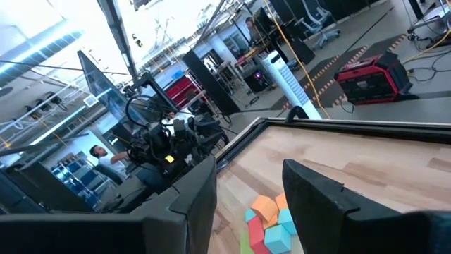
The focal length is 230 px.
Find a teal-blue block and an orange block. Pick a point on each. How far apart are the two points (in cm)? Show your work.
Teal-blue block: pixel (277, 237), depth ≈ 35.0 cm
Orange block: pixel (263, 207), depth ≈ 38.8 cm
Difference in the image plane ≈ 3.7 cm
Depth difference = 38.8 - 35.0 = 3.8 cm
Straight-line distance = √(difference in the image plane² + depth difference²) = √(3.7² + 3.8²) = 5.3 cm
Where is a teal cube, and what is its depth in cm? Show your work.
Location: (285, 219)
Edges: (281, 210), (290, 234)
Span in the image = √((290 - 281)² + (234 - 210)²) = 26 px
Actual span ≈ 4.0 cm
Distance = focal length × actual span / span in the image = 230 × 4.0 / 26 = 35.4 cm
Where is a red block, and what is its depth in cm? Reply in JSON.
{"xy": [254, 226], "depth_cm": 40.4}
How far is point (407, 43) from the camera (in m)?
2.65
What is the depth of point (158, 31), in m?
4.48
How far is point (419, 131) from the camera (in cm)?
35.5
